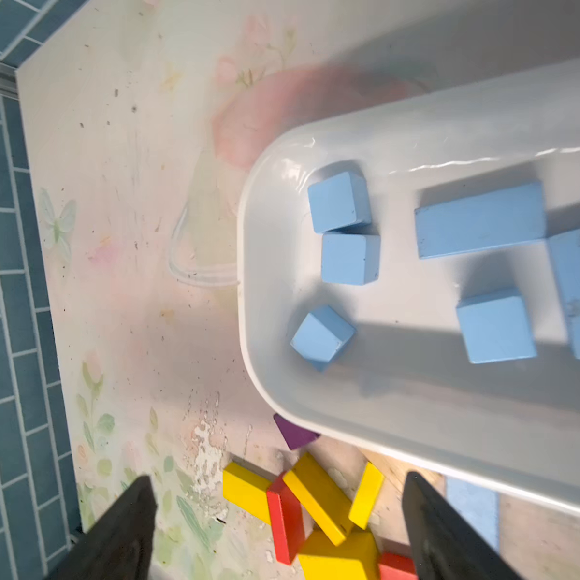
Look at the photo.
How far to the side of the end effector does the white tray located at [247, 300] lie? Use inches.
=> That's 0.7 inches left.
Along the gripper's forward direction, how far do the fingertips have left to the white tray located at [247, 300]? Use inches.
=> 5.1 inches along the approach axis.
